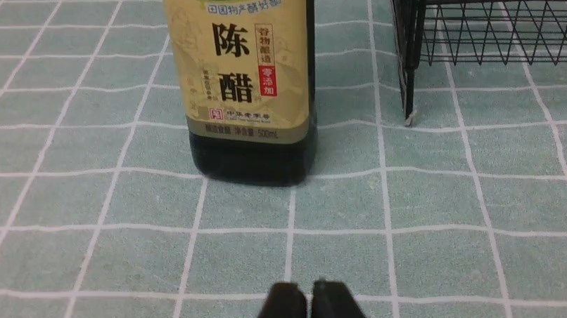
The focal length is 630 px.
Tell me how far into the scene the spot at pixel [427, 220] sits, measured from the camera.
approximately 308 millimeters
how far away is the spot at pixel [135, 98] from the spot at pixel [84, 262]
approximately 134 millimeters
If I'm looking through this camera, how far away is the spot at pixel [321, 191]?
approximately 328 millimeters
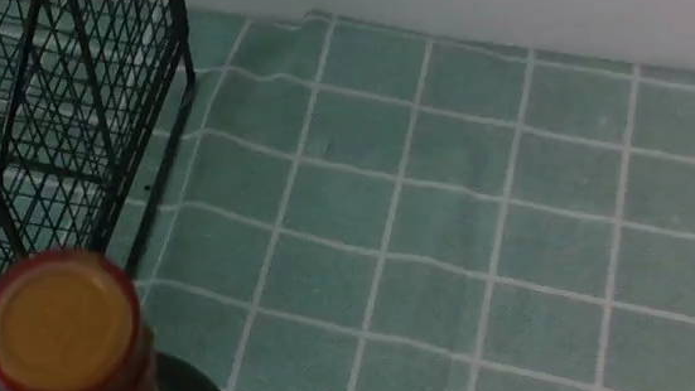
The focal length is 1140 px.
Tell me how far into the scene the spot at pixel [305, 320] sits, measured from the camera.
approximately 487 millimeters
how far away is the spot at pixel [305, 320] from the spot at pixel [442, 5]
approximately 168 millimeters
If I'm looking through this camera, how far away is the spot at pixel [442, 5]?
approximately 550 millimeters
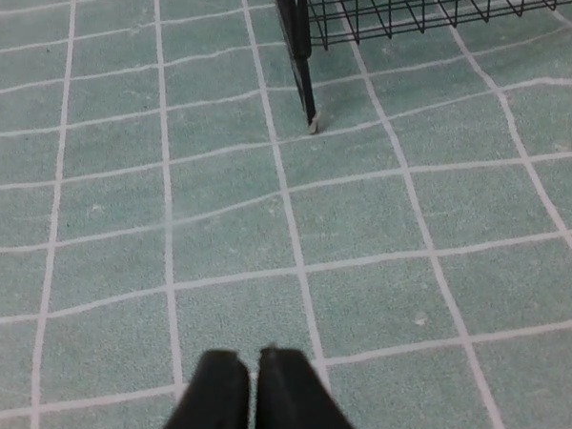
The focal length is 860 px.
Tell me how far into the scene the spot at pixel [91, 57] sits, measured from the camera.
approximately 438 millimeters
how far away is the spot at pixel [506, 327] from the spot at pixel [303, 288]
approximately 69 millimeters
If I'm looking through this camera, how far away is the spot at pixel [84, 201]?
approximately 355 millimeters
